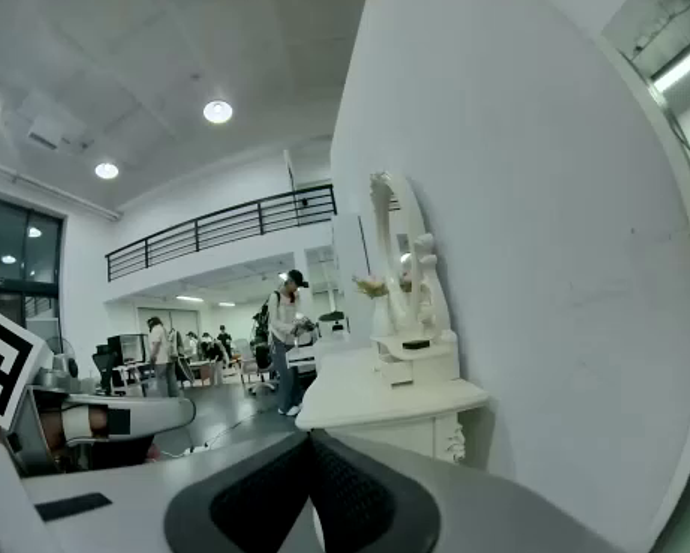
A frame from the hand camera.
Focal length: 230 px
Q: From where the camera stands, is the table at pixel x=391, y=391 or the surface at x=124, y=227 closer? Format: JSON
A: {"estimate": "table at pixel x=391, y=391"}
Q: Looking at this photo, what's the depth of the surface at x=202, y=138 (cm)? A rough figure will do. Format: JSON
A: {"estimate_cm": 406}
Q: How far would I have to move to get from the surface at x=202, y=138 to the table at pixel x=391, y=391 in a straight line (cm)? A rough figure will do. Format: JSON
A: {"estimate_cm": 576}
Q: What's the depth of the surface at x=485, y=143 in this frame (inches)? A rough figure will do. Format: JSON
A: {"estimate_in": 17}
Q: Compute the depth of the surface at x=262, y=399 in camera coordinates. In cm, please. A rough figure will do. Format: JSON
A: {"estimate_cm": 279}
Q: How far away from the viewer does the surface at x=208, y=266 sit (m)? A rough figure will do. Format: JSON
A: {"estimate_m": 4.20}
